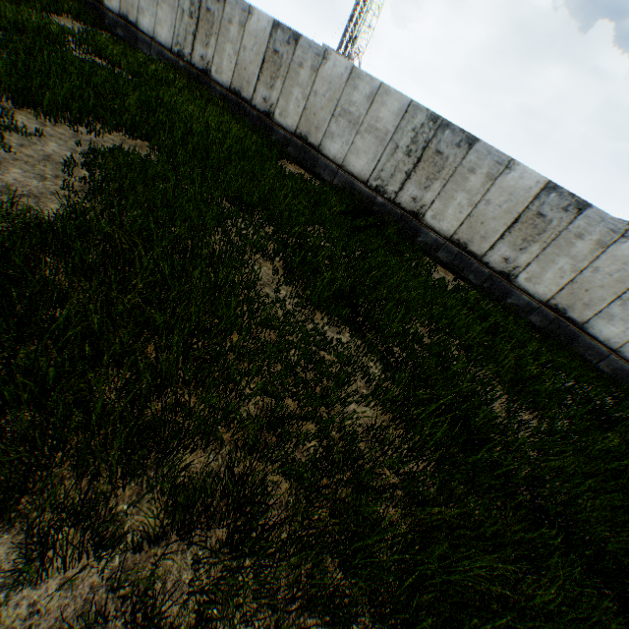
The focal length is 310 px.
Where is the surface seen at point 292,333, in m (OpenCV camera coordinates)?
(-0.34, 0.29, 4.80)

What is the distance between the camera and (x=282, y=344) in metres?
4.34

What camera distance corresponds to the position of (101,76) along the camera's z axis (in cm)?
896

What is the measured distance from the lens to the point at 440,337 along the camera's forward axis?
6.29m

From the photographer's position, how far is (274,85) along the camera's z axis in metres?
12.3

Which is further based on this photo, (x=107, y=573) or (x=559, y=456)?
(x=559, y=456)

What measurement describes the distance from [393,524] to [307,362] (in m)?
2.11

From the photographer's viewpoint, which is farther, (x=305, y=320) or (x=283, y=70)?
(x=283, y=70)

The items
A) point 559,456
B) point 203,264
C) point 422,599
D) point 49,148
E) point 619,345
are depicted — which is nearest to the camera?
point 422,599

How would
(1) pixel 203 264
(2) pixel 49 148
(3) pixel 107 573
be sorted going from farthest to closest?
(2) pixel 49 148
(1) pixel 203 264
(3) pixel 107 573

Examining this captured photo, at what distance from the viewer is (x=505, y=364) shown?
6590 millimetres

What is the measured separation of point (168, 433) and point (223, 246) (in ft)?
12.6

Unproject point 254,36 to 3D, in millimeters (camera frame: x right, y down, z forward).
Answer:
(-2315, -10635, 12047)

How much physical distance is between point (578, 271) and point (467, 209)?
12.4ft

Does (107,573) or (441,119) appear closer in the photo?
(107,573)

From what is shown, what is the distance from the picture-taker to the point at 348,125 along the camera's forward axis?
11.4m

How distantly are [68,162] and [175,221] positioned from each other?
1.85 meters

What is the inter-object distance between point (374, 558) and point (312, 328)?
314cm

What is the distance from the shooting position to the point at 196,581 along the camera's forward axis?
91.9 inches

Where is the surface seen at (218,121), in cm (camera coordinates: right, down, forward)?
(-331, -667, 1086)

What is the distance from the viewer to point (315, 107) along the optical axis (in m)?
11.8

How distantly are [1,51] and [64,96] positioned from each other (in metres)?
1.87

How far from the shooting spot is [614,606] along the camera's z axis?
11.6ft
